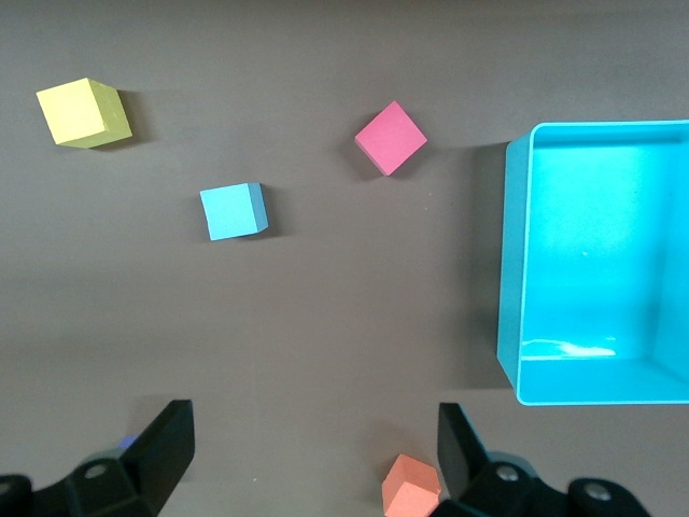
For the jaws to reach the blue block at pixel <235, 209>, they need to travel eleven centimetres left, eight centimetres up and thirty-three centimetres forward.
